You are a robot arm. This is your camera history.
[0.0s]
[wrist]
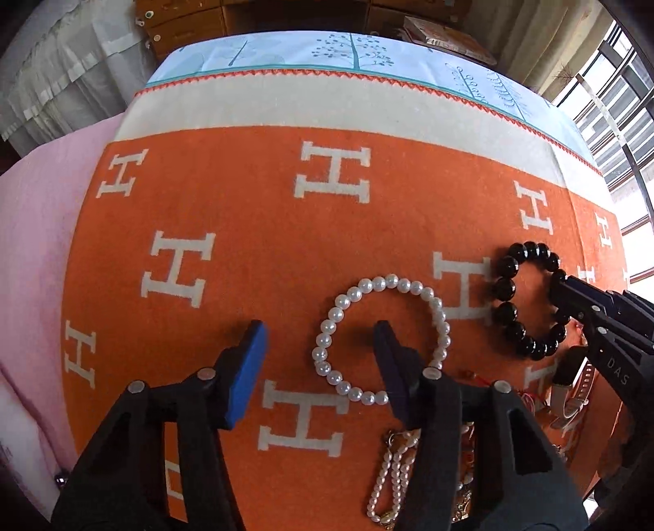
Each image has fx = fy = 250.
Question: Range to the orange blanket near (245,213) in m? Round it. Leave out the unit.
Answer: 0.14

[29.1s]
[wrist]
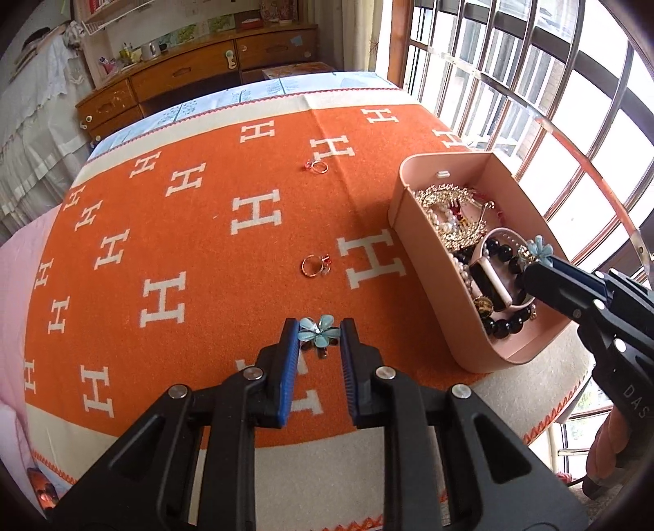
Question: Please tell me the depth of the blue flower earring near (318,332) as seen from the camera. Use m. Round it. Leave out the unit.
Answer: 0.12

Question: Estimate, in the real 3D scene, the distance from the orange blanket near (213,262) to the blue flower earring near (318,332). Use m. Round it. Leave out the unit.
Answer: 0.12

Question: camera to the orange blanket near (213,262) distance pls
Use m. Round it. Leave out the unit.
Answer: 0.19

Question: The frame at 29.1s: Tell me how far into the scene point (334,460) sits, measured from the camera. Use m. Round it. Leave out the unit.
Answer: 0.12

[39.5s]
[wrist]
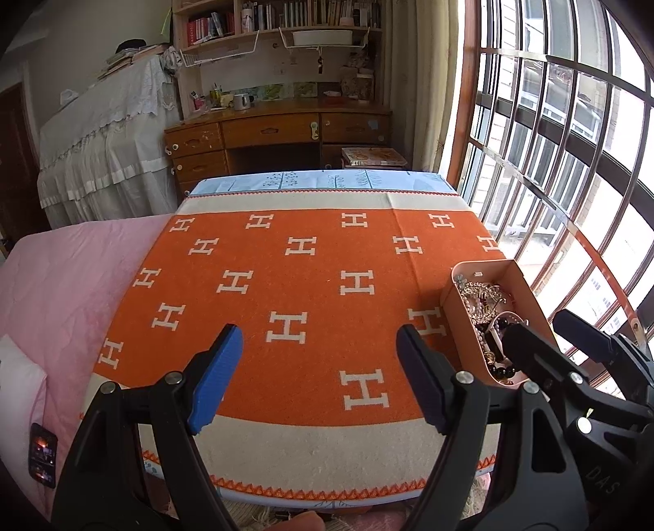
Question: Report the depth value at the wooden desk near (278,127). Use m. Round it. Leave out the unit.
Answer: 1.08

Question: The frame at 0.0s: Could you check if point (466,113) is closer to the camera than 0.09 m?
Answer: Nope.

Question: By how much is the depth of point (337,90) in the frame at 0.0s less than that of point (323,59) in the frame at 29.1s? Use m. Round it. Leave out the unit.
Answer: 0.65

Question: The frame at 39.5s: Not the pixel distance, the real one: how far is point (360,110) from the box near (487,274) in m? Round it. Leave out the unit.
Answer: 1.01

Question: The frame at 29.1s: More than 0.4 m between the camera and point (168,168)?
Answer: Nope.

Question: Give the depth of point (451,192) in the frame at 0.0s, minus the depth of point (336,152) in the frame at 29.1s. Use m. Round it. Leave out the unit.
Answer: -0.11

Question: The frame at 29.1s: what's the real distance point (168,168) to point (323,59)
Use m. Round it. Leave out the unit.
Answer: 0.93

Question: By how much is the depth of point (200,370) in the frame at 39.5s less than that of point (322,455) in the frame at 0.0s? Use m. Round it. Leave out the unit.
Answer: 0.03

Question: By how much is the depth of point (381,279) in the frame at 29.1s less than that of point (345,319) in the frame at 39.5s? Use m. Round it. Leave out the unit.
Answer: 0.12

